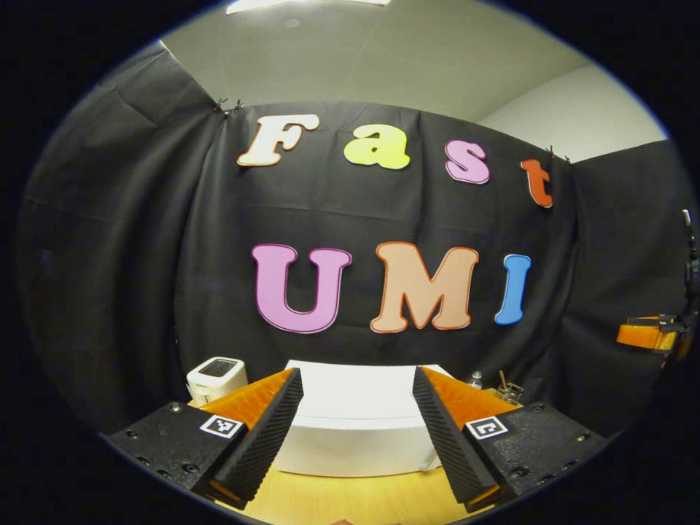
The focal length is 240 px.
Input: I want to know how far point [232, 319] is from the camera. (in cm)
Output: 64.0
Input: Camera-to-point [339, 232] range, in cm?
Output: 66.2
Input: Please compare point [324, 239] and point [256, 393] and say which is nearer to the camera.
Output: point [256, 393]
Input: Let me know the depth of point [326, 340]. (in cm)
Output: 62.8
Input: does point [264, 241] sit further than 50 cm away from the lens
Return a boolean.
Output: True
